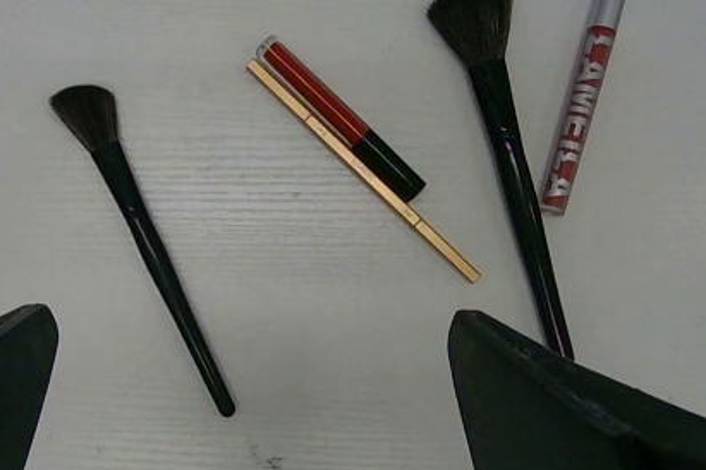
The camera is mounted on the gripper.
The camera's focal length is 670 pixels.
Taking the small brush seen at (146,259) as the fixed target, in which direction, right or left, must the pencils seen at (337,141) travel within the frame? left
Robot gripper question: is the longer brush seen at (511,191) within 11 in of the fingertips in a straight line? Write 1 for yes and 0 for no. 1
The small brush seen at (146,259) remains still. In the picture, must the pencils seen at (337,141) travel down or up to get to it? down
